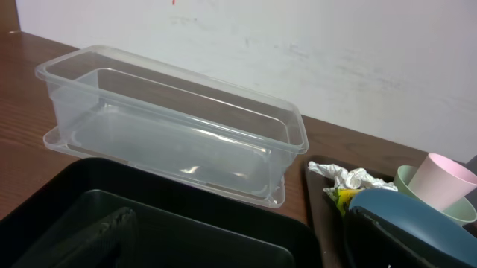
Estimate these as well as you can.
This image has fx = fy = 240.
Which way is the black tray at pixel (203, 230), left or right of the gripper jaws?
left
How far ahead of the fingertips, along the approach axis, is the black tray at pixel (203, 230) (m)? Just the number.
0.123
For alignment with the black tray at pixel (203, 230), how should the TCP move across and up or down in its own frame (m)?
left by 0.041; down by 0.142
